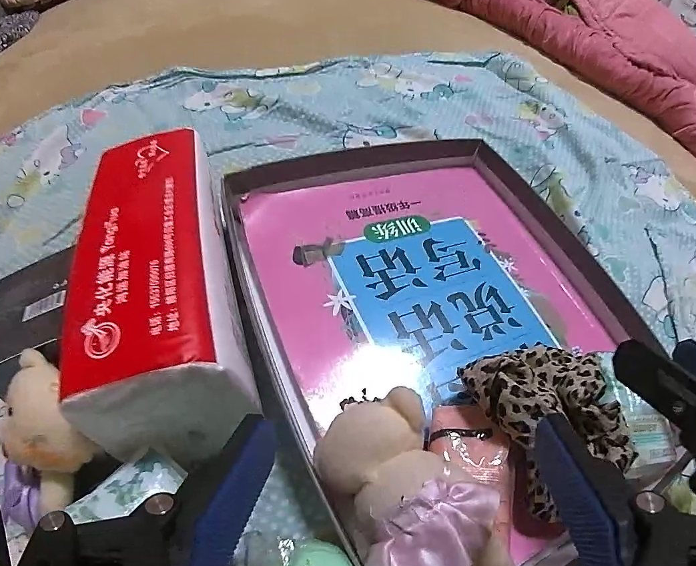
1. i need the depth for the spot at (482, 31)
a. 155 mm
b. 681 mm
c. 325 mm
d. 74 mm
b. 681 mm
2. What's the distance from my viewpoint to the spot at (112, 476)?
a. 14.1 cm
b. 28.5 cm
a. 14.1 cm
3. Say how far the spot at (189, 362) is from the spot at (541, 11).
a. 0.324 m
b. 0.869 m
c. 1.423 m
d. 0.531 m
b. 0.869 m
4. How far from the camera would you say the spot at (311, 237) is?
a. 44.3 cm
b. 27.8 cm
b. 27.8 cm
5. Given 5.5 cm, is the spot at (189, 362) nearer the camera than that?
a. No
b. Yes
a. No
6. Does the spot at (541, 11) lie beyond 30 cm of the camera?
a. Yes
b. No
a. Yes
